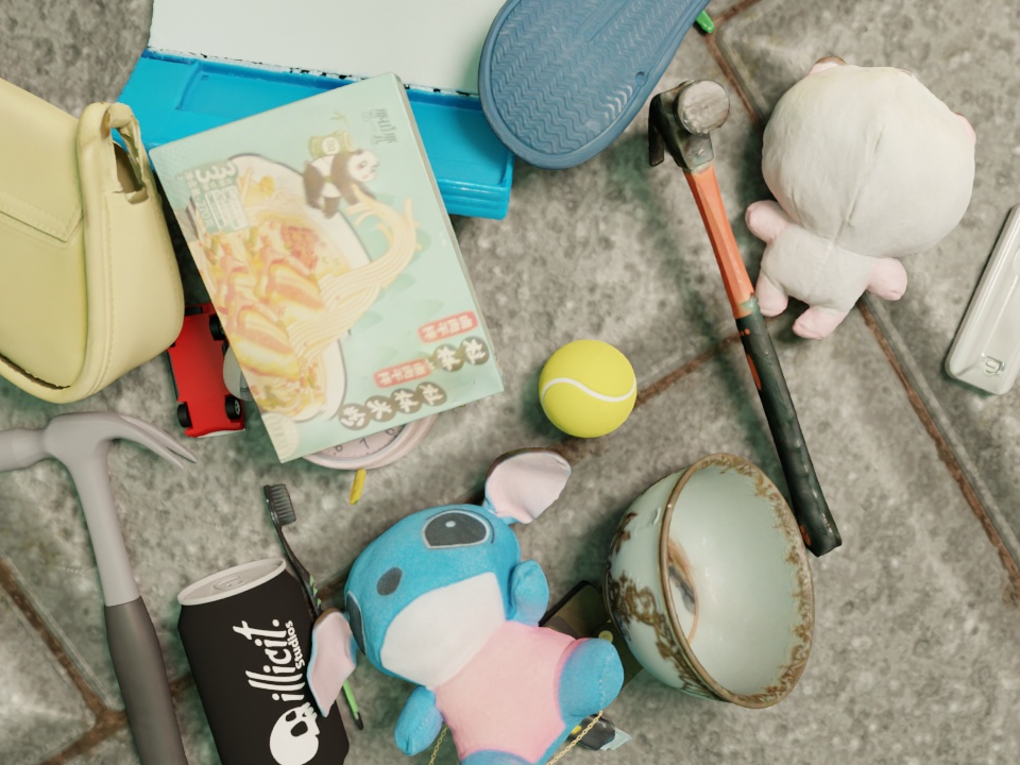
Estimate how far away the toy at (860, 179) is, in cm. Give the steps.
Opposite edges: (825, 56), (825, 336)
True size across the view: about 18.3 cm
Size in the image = 336 - 56 = 280 px
Focal length: about 970 px
Distance = focal length * true size / size in the image = 970 * 18.3 / 280 = 63.4 cm
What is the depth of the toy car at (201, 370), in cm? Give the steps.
Opposite edges: (188, 309), (220, 433)
True size across the view: about 8.6 cm
Size in the image = sqrt((220 - 188)^2 + (433 - 309)^2) = 128 px
Distance = focal length * true size / size in the image = 970 * 8.6 / 128 = 65.2 cm
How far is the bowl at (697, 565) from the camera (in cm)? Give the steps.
Opposite edges: (711, 453), (713, 700)
True size across the view: about 16.3 cm
Size in the image = sqrt((713 - 711)^2 + (700 - 453)^2) = 247 px
Distance = focal length * true size / size in the image = 970 * 16.3 / 247 = 64.0 cm
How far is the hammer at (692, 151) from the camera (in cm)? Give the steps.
Opposite edges: (689, 81), (809, 550)
True size across the view: about 31.7 cm
Size in the image = sqrt((809 - 689)^2 + (550 - 81)^2) = 484 px
Distance = focal length * true size / size in the image = 970 * 31.7 / 484 = 63.5 cm
